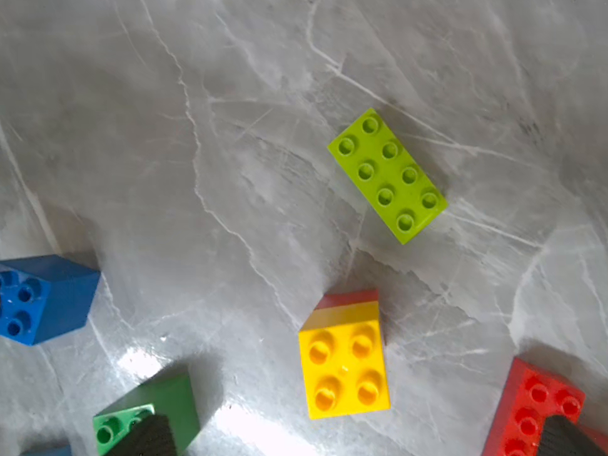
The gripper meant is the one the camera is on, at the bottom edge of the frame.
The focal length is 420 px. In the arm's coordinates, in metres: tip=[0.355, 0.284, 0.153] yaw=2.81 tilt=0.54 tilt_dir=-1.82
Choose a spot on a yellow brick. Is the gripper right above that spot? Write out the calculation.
Yellow brick: pixel (341, 334)
Spot straight below the gripper: (363, 356)
Offset right in the picture ≈ -0.009 m
Offset up in the picture ≈ 0.008 m
Picture right, in the arm's axes = (cos(yaw), sin(yaw)) = (cos(2.81), sin(2.81)) = (-0.946, 0.326)
Picture up, in the arm's axes = (-sin(yaw), cos(yaw)) = (-0.326, -0.946)
Move = offset right · picture right + offset up · picture up = -0.009 · (-0.946, 0.326) + 0.008 · (-0.326, -0.946) = (0.006, -0.011) m
Target = tip + move = (0.355, 0.284) + (0.006, -0.011) = (0.361, 0.273) m
Length of the move = √(0.006² + (-0.011)²) = 0.013 m
Lined up (within 0.02 m)? 0.013 < 0.02, so yes
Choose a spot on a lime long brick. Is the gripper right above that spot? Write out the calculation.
Lime long brick: pixel (370, 154)
Spot straight below the gripper: (363, 356)
Offset right in the picture ≈ 0.002 m
Offset up in the picture ≈ 0.081 m
Picture right, in the arm's axes = (cos(yaw), sin(yaw)) = (cos(2.81), sin(2.81)) = (-0.946, 0.326)
Picture up, in the arm's axes = (-sin(yaw), cos(yaw)) = (-0.326, -0.946)
Move = offset right · picture right + offset up · picture up = 0.002 · (-0.946, 0.326) + 0.081 · (-0.326, -0.946) = (-0.028, -0.076) m
Target = tip + move = (0.355, 0.284) + (-0.028, -0.076) = (0.327, 0.208) m
Length of the move = √((-0.028)² + (-0.076)²) = 0.081 m
Lined up (within 0.02 m)? 0.081 ≥ 0.02, so no
